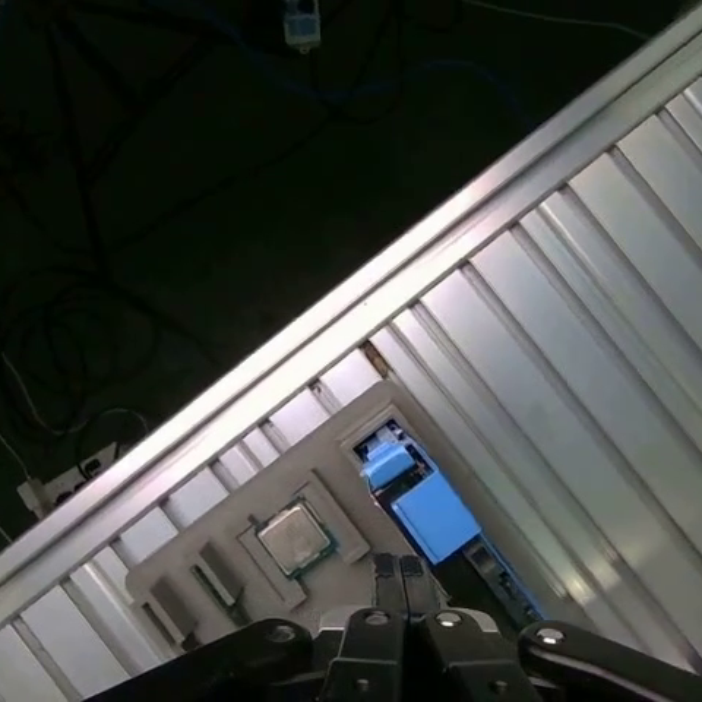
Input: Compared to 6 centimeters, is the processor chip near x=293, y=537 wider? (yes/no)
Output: No.
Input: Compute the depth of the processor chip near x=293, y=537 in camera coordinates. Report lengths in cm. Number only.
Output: 34.0
